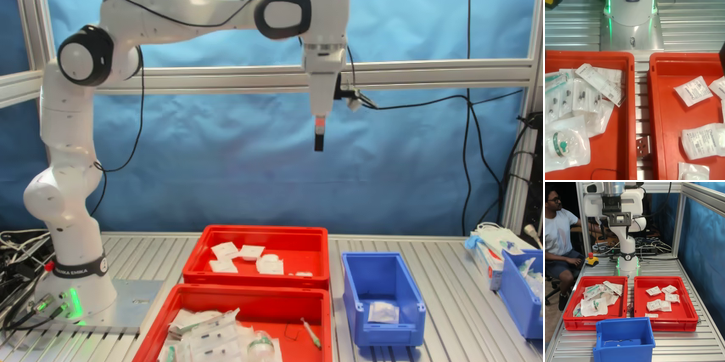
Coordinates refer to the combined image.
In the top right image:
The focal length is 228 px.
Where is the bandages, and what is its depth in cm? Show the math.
Position in the image: (693, 90)
Endpoints: (688, 81), (698, 102)
Size in pixels = sqrt((698 - 688)**2 + (102 - 81)**2) = 23 px
True size ~ 6.3 cm
Distance = focal length * true size / size in pixels = 228 * 6.3 / 23 = 62.5 cm
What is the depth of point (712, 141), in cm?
52.9
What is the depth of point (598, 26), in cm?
78.7
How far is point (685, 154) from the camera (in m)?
0.548
